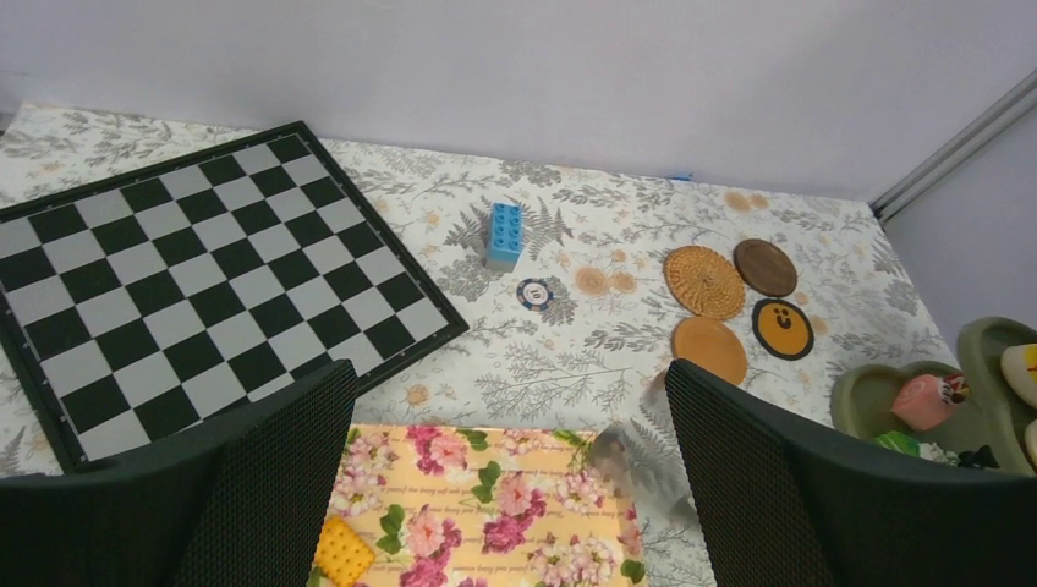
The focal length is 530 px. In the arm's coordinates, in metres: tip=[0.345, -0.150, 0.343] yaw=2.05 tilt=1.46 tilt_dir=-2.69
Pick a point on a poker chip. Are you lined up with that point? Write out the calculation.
Poker chip: pixel (535, 294)
Going straight down, the gripper lands at: (411, 544)
Error right in the picture ≈ 0.104 m
Error up in the picture ≈ 0.254 m
Picture right, in the arm's axes = (cos(yaw), sin(yaw)) = (cos(2.05), sin(2.05)) = (-0.461, 0.887)
Picture up, in the arm's axes = (-sin(yaw), cos(yaw)) = (-0.887, -0.461)
Move = error right × picture right + error up × picture up = 0.104 × (-0.461, 0.887) + 0.254 × (-0.887, -0.461) = (-0.273, -0.025) m
Target = tip + move = (0.345, -0.150) + (-0.273, -0.025) = (0.072, -0.175) m
Distance to move = √((-0.273)² + (-0.025)²) = 0.274 m
Lined up (within 0.02 m)? 0.274 ≥ 0.02, so no
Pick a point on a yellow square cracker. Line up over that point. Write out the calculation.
Yellow square cracker: pixel (344, 559)
Going straight down, the gripper lands at: (411, 544)
Error right in the picture ≈ -0.049 m
Error up in the picture ≈ -0.013 m
Picture right, in the arm's axes = (cos(yaw), sin(yaw)) = (cos(2.05), sin(2.05)) = (-0.461, 0.887)
Picture up, in the arm's axes = (-sin(yaw), cos(yaw)) = (-0.887, -0.461)
Move = error right × picture right + error up × picture up = -0.049 × (-0.461, 0.887) + (-0.013) × (-0.887, -0.461) = (0.034, -0.037) m
Target = tip + move = (0.345, -0.150) + (0.034, -0.037) = (0.379, -0.187) m
Distance to move = √(0.034² + (-0.037)²) = 0.050 m
Lined up already (within 0.02 m)? 0.050 ≥ 0.02, so no
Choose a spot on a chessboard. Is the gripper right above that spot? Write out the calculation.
Chessboard: pixel (214, 272)
Going straight down, the gripper lands at: (411, 544)
Error right in the picture ≈ -0.202 m
Error up in the picture ≈ 0.214 m
Picture right, in the arm's axes = (cos(yaw), sin(yaw)) = (cos(2.05), sin(2.05)) = (-0.461, 0.887)
Picture up, in the arm's axes = (-sin(yaw), cos(yaw)) = (-0.887, -0.461)
Move = error right × picture right + error up × picture up = -0.202 × (-0.461, 0.887) + 0.214 × (-0.887, -0.461) = (-0.097, -0.278) m
Target = tip + move = (0.345, -0.150) + (-0.097, -0.278) = (0.248, -0.428) m
Distance to move = √((-0.097)² + (-0.278)²) = 0.294 m
Lined up (within 0.02 m)? 0.294 ≥ 0.02, so no
